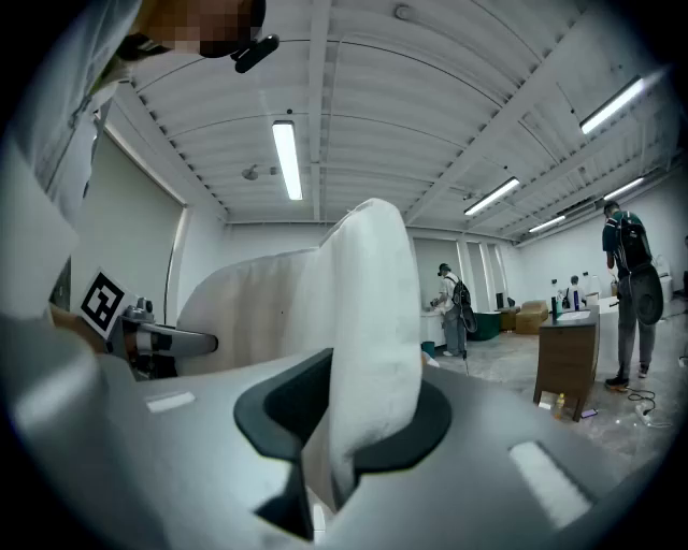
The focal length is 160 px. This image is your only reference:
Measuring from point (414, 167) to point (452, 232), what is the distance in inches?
102.61

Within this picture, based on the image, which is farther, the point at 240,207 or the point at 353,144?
the point at 240,207

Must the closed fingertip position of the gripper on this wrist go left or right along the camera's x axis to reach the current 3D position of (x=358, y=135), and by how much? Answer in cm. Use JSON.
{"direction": "right", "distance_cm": 12.0}

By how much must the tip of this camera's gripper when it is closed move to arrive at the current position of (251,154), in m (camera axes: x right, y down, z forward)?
(-1.224, -1.537, 1.496)

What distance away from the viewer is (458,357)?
2.271m

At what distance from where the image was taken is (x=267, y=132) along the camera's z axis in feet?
4.462

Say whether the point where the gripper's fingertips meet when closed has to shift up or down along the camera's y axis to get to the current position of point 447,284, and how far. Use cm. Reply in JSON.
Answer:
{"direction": "down", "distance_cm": 16.6}

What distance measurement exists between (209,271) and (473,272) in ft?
19.732

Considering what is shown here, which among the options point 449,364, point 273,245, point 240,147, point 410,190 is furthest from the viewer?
point 273,245

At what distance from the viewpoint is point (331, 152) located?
1.749 metres

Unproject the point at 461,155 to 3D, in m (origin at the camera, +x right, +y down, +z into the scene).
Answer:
(1.507, -1.552, 1.623)

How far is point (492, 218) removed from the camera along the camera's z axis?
10.527 ft

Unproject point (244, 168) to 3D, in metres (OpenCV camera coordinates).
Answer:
(-1.442, -1.437, 1.801)

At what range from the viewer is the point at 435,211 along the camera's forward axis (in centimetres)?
313.5

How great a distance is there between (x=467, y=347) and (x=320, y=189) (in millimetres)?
3988

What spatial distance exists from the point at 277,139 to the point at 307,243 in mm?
2062

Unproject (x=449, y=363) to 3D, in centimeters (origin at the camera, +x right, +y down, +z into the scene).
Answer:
(158.9, 144.9, 210.6)

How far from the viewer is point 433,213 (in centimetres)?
322.5

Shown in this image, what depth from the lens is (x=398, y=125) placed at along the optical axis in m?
1.365

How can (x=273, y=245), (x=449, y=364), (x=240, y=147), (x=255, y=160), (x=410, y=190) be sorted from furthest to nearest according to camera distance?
(x=273, y=245), (x=410, y=190), (x=449, y=364), (x=255, y=160), (x=240, y=147)

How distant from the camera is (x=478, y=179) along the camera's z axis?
2044mm

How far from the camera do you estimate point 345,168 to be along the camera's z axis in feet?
6.671

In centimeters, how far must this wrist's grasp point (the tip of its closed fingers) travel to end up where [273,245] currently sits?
328.3

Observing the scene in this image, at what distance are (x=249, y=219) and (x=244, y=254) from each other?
696 millimetres

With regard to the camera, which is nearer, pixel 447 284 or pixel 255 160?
pixel 255 160

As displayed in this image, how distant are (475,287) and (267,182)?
17.011 feet

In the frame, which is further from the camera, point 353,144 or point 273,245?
point 273,245
